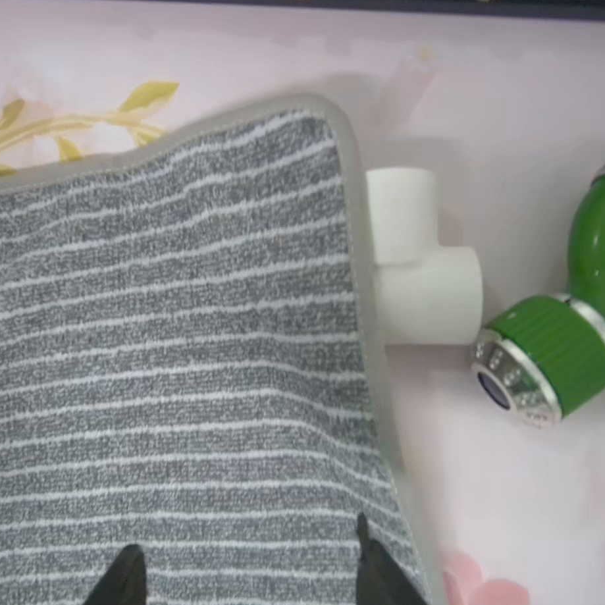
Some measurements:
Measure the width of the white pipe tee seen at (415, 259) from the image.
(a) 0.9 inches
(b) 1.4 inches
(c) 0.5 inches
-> (b)
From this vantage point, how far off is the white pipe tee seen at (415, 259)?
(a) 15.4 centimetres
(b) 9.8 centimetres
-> (a)
